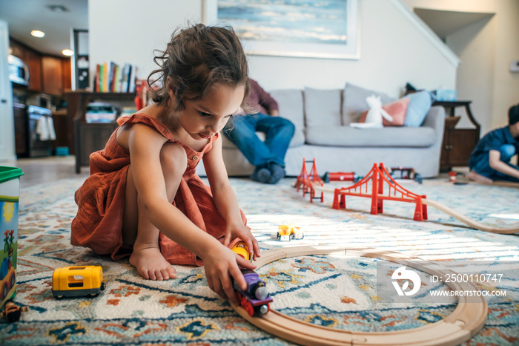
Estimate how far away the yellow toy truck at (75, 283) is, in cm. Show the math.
Opposite edges: (52, 282), (103, 279)
True span: about 8.9 cm
Apparent span = sqrt((103 - 52)^2 + (282 - 279)^2) = 51 px
Focal length: about 340 px
Depth = focal length * true span / apparent span = 340 * 8.9 / 51 = 59.3 cm
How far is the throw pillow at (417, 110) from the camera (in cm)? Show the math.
Opposite edges: (418, 91), (418, 126)
True span: about 30.1 cm
Apparent span = 126 - 91 = 35 px
Depth = focal length * true span / apparent span = 340 * 30.1 / 35 = 292.4 cm
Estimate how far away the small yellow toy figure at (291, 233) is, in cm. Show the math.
Opposite edges: (276, 234), (303, 231)
True span: about 8.0 cm
Apparent span = sqrt((303 - 276)^2 + (234 - 231)^2) = 27 px
Depth = focal length * true span / apparent span = 340 * 8.0 / 27 = 100.7 cm
